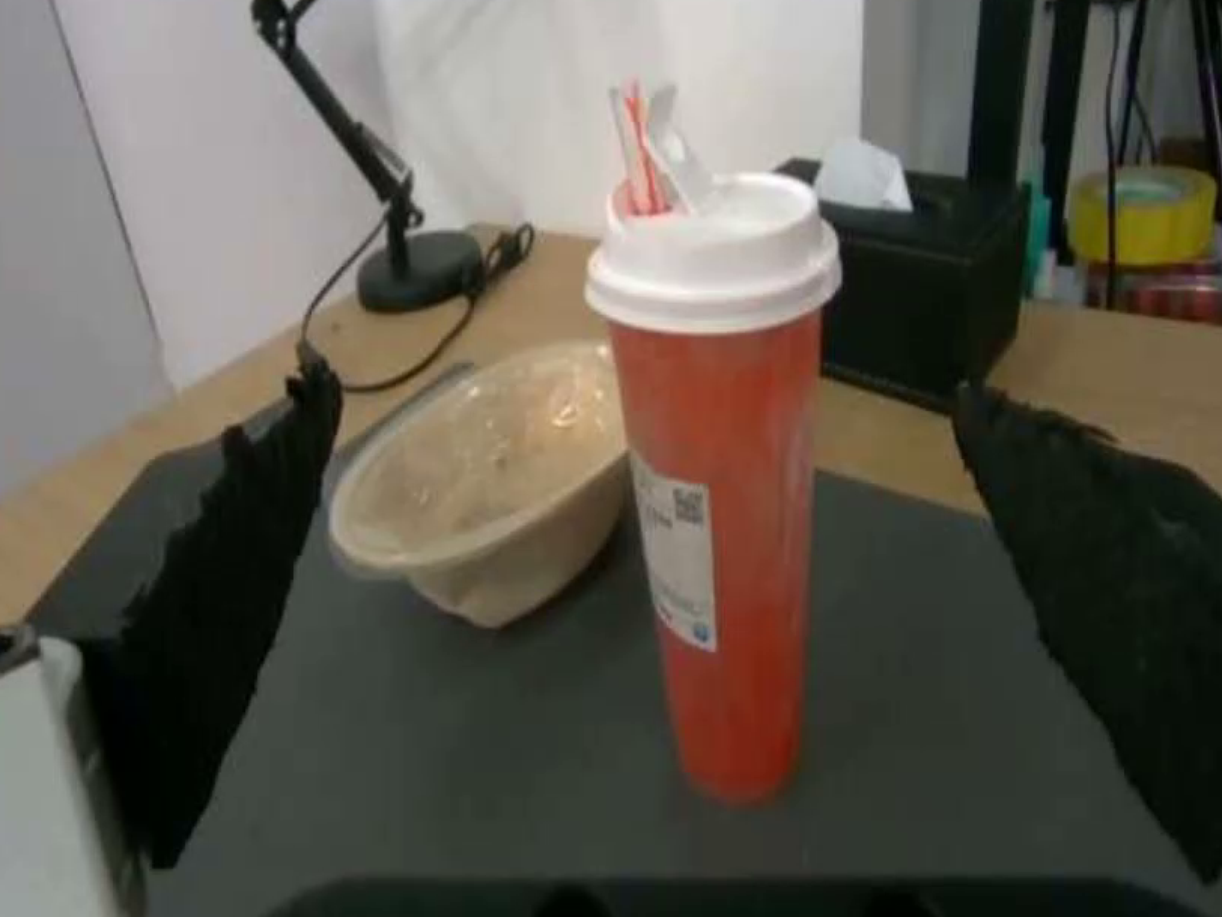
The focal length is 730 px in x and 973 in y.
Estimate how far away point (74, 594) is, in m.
0.073
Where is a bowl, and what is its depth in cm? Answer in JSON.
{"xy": [492, 475], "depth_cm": 47.3}
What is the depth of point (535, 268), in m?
0.836
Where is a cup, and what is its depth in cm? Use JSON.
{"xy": [718, 490], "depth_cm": 25.2}
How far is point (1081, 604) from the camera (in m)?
0.095
